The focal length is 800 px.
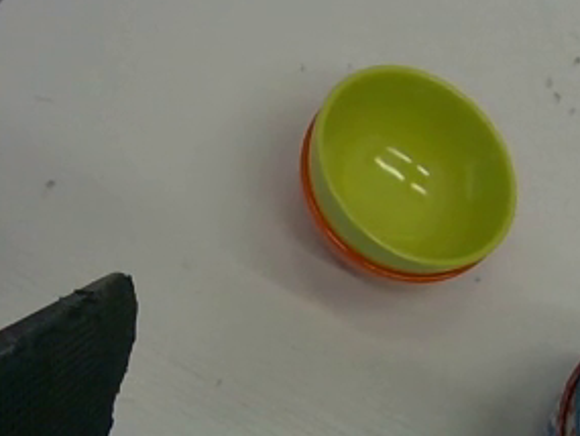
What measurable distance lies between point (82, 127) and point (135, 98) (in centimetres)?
3.2

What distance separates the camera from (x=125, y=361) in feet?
0.515

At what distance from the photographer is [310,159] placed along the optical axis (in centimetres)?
38.0

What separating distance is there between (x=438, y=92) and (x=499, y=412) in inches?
6.90

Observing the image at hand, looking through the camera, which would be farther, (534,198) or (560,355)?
(534,198)

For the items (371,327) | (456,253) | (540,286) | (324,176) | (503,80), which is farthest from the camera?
(503,80)

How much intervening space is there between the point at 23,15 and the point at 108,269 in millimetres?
152

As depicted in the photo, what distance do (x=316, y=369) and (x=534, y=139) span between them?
0.207 meters

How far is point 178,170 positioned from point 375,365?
0.147 meters

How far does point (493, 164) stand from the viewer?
0.411 m

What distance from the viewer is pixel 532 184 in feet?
1.567

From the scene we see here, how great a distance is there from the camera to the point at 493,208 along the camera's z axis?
15.90 inches

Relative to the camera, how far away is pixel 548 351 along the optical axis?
1.436 feet

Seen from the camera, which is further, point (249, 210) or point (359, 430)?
point (249, 210)

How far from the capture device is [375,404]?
408mm

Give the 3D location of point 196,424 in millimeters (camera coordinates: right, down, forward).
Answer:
(-43, 98, 388)

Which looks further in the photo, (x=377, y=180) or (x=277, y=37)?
(x=277, y=37)

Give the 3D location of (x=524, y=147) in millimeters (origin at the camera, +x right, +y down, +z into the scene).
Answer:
(148, -44, 487)

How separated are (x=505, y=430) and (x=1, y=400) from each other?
0.350m

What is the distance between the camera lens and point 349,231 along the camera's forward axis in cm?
36.7

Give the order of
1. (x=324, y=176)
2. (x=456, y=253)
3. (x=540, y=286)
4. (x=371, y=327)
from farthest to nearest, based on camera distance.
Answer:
(x=540, y=286) → (x=371, y=327) → (x=456, y=253) → (x=324, y=176)

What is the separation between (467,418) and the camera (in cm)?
41.4

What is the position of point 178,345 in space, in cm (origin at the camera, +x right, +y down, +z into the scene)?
(-5.3, 6.2, 40.1)
